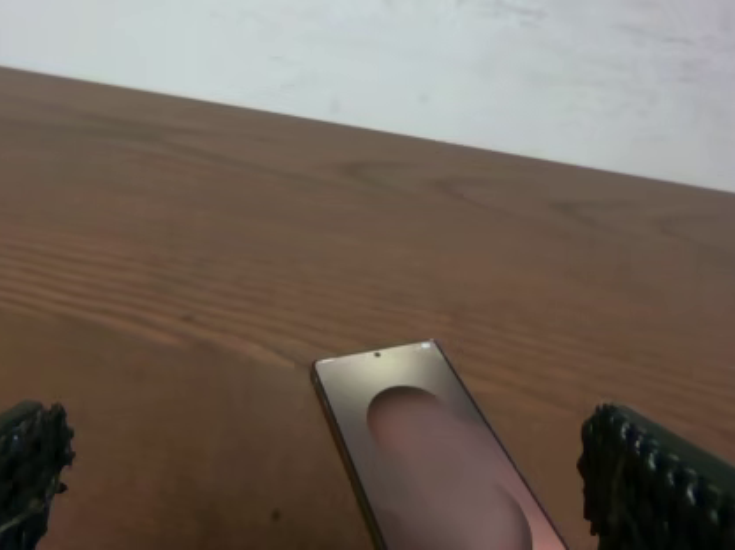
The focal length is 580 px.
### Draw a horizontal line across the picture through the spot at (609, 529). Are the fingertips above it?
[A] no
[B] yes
B

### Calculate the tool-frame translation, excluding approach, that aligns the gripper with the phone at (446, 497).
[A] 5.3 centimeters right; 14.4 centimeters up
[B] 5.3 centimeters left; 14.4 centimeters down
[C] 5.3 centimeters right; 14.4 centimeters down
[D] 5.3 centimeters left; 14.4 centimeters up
C

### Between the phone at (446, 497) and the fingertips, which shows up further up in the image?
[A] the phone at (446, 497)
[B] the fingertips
B

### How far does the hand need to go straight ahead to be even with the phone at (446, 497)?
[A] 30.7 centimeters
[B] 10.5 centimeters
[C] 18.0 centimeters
B

